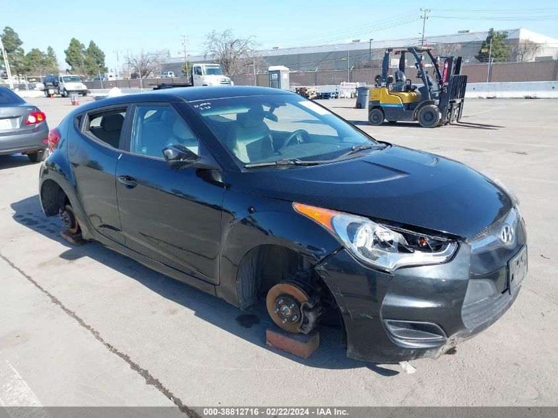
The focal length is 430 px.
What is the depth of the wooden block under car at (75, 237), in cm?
478.1
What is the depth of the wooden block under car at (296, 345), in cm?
274.4
